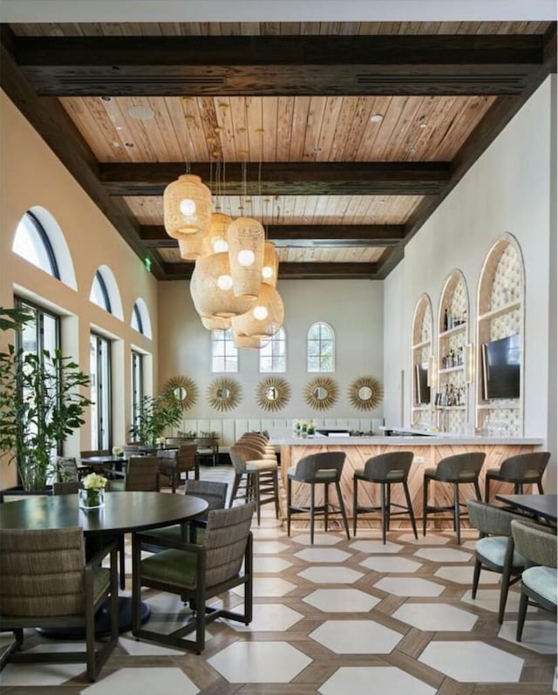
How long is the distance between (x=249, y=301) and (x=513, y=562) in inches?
129

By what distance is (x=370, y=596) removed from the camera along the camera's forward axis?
3715 millimetres

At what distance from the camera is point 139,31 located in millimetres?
4516

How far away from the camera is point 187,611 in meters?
3.45

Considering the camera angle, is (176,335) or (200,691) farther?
(176,335)

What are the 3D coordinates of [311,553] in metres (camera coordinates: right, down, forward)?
(0.28, 1.76, 4.76)

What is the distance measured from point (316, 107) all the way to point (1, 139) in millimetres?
3043

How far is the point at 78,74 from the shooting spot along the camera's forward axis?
15.3 feet

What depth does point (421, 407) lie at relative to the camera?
31.8ft

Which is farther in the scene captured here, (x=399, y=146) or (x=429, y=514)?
(x=399, y=146)

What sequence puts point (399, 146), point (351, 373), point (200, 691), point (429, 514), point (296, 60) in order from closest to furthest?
point (200, 691) → point (296, 60) → point (429, 514) → point (399, 146) → point (351, 373)

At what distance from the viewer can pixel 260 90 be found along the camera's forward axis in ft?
16.1

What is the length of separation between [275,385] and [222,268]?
7735mm

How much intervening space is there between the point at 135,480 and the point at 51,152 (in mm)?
3656

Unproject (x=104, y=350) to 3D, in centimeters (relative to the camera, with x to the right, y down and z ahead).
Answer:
(-285, 6, 907)

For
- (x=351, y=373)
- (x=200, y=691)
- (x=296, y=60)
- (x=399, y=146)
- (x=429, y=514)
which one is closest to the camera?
(x=200, y=691)

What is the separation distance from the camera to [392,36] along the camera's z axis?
4.61m

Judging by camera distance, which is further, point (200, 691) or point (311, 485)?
point (311, 485)

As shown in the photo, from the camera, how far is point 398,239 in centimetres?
1005

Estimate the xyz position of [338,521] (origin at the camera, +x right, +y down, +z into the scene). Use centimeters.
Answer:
(62, 182, 580)

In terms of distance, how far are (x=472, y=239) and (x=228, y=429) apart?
7539mm

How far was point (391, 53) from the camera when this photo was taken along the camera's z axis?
463 cm

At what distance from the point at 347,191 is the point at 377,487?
393 cm
